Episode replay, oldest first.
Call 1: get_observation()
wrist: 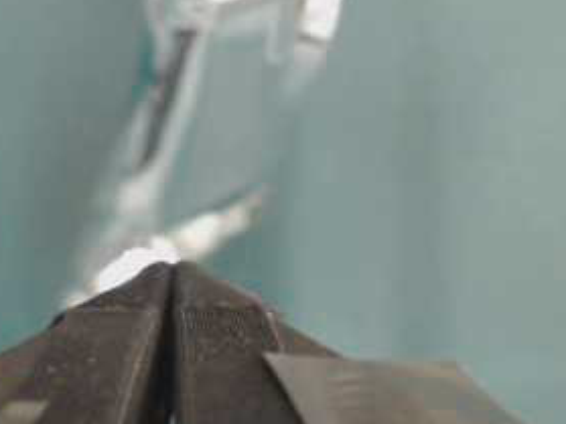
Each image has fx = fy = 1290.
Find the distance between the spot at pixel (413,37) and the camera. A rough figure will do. roughly 58 centimeters
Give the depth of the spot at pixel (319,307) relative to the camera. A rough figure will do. roughly 46 centimeters
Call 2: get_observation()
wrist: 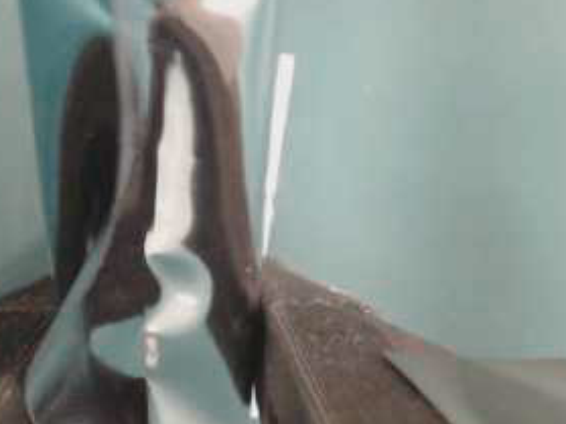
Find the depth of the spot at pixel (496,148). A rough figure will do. roughly 17 centimeters
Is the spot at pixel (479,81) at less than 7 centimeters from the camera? no
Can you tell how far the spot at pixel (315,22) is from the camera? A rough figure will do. roughly 18 centimeters
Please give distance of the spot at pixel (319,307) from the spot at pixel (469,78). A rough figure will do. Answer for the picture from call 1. roughly 16 centimeters
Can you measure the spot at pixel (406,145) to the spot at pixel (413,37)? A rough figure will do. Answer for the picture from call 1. roughly 7 centimeters
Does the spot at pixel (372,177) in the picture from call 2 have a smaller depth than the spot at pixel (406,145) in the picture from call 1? yes
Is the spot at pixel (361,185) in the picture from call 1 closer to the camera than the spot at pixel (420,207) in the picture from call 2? no
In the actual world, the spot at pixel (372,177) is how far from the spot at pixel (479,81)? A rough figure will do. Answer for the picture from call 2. roughly 2 centimeters
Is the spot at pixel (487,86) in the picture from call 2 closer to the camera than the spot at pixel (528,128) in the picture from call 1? yes
